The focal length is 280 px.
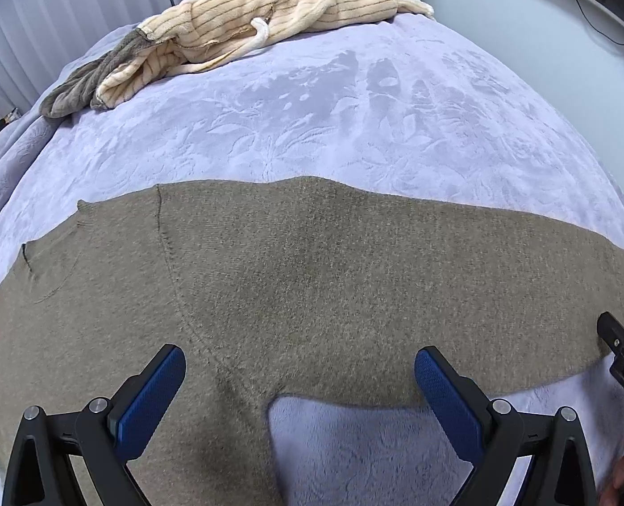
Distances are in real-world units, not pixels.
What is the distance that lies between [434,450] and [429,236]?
5.24 inches

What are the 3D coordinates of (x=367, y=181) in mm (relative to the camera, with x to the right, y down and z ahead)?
(42, -55, 203)

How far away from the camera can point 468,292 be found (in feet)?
0.50

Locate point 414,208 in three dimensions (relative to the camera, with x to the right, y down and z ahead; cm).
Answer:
(7.1, -3.1, 18.0)

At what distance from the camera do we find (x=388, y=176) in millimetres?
204

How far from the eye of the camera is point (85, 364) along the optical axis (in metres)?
0.15

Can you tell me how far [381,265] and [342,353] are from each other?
0.192 ft

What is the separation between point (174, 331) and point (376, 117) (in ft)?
0.81

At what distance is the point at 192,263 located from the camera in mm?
173

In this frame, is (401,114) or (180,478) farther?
(401,114)

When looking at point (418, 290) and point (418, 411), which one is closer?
point (418, 411)

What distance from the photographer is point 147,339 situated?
0.15m

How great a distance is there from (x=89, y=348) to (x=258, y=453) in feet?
0.50

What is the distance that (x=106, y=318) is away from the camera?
0.535 feet

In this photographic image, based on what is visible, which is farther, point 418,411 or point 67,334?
point 67,334

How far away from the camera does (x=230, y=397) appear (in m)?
0.13

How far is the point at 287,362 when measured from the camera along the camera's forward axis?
0.14m

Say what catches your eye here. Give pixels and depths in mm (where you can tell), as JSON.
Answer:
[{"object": "lavender embossed blanket", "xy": [341, 111], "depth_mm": 244}, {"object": "cream striped garment", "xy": [251, 22]}, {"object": "grey cloth", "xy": [77, 84]}]
